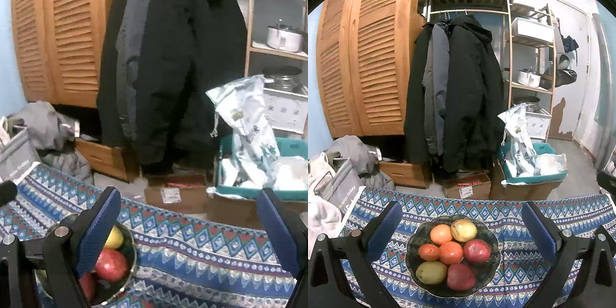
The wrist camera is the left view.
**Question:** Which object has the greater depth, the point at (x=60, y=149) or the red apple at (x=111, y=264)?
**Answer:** the point at (x=60, y=149)

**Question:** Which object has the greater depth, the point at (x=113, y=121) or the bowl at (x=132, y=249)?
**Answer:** the point at (x=113, y=121)

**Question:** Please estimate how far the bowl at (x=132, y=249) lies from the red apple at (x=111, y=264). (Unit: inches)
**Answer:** about 2.2 inches

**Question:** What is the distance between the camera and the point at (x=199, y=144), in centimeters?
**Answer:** about 72.4 centimeters

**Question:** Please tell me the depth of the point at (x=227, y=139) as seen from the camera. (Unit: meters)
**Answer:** about 0.712 meters

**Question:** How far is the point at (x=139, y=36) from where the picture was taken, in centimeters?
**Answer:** about 55.9 centimeters

